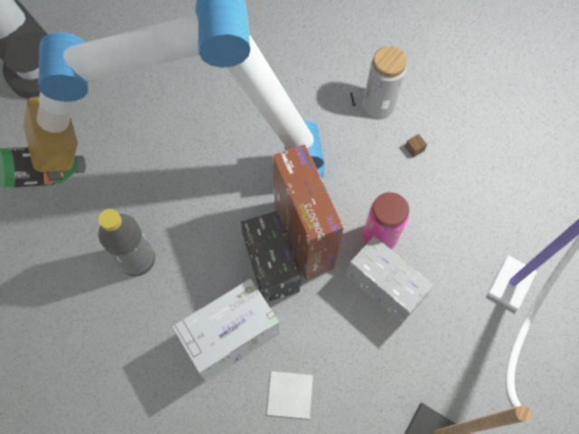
How far back from the lens is the cube seen at <415, 146>?
1137 millimetres.
Need depth of the tile seen at <289, 395> from the camera.
986 millimetres.
How far away from the viewer does point <433, 170> sit?
1148 millimetres.
How far from the camera would you say the box seen at <388, 279> is?
982 millimetres.
How far from the tile seen at <289, 395> is the jar seen at <384, 81>?
557 millimetres.
Estimate the real-world distance between the box seen at <388, 279> and the cube seen at <415, 146>.
289 millimetres.
Please give distance of point <21, 193> from point <534, 151>.
959 millimetres.
